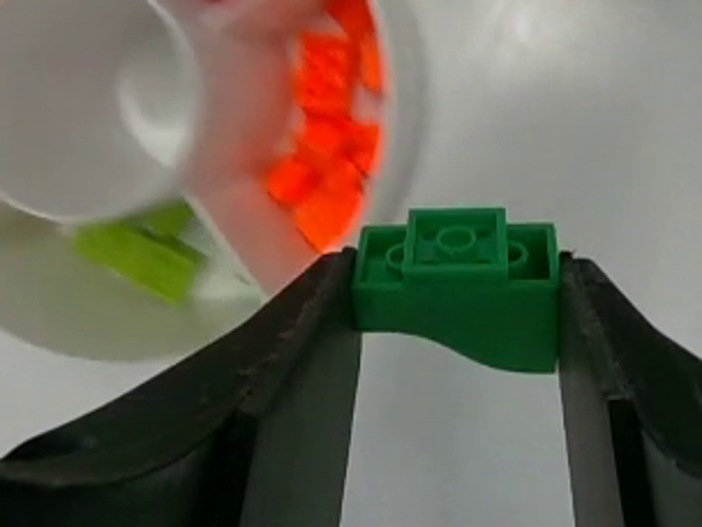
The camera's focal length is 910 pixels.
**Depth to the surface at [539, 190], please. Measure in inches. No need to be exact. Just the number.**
13

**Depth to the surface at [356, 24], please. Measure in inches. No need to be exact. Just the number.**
11

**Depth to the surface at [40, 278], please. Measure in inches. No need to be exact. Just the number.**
12

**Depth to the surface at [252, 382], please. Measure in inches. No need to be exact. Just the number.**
4

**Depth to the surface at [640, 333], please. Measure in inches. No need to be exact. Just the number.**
4

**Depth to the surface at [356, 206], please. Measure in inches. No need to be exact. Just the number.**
11

